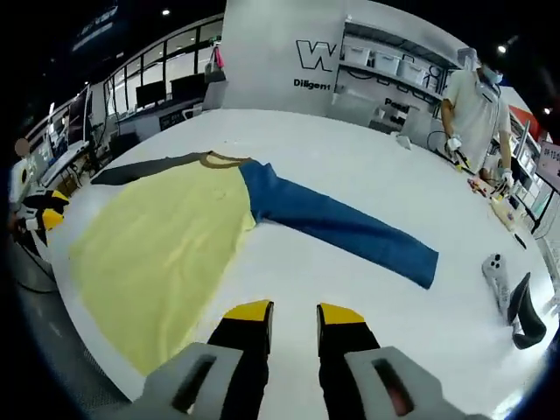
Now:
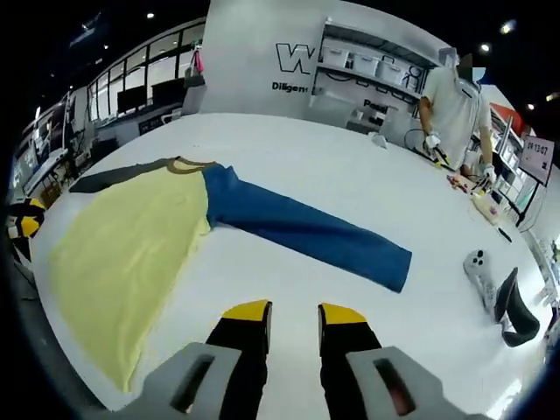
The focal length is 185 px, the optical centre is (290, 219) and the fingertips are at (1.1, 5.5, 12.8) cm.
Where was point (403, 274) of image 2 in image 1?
[431, 273]
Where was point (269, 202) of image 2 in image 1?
[309, 200]
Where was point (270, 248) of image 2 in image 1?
[316, 245]
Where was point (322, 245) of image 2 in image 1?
[360, 243]
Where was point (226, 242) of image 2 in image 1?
[272, 238]
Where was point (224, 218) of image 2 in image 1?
[269, 214]
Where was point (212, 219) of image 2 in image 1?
[257, 214]
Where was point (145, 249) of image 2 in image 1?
[187, 244]
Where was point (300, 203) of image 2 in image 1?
[338, 202]
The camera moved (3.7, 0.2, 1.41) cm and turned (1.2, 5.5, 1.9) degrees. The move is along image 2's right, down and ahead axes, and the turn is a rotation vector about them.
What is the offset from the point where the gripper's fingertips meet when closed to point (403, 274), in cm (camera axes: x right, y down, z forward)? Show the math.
Match in image 1: (431, 273)
Lens distortion: too large to triangulate
Estimated depth ≈ 21.9 cm
Right of the camera ≈ 15.9 cm
Down from the camera ≈ 7.9 cm
From the fingertips = (right, down, depth) - fingertips = (15.9, 7.9, 21.9) - (1.1, 5.5, 12.8) = (14.8, 2.4, 9.1) cm
Between the fingers? no
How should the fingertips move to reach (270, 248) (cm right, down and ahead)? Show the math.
Match in image 1: (316, 245)
Lens distortion: small
With the camera's turn undone = (316, 245) rotated by (-1.2, -5.5, -1.9) degrees = (299, 248)
Parallax in x = 299 - 270 = 29 px
Pixels from centre = 299 - 290 = 9 px
Depth = (focal length * move right - pixels from centre * move ahead) / parallax = (185 * 3.7 - 9 * 1.41) / 29 = (684.5 - 12.69) / 29 = 671.81 / 29 = 23.2 cm
Right of the camera = (x - centre x) * depth / focal length = (270 - 290) * 23.2 / 185 = -2.5 cm
Down from the camera = (y - centre y) * depth / focal length = (248 - 219) * 23.2 / 185 = 3.6 cm
From the fingertips = (right, down, depth) - fingertips = (-2.5, 3.6, 23.2) - (1.1, 5.5, 12.8) = (-3.6, -1.9, 10.4) cm
Between the fingers? no
